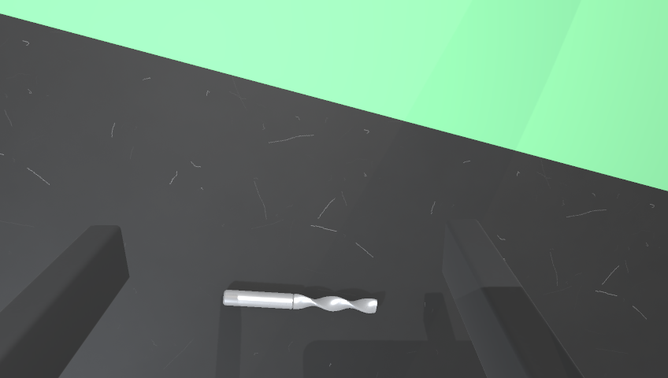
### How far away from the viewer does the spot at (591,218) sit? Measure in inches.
The depth is 16.7in.

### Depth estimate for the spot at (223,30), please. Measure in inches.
14.6in from the camera.

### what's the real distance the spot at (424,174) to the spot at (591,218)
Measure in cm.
The distance is about 15.2cm.

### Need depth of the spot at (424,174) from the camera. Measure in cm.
Estimated at 40.3cm.

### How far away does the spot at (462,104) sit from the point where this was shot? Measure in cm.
Looks like 39.7cm.

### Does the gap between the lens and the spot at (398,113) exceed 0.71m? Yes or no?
No.

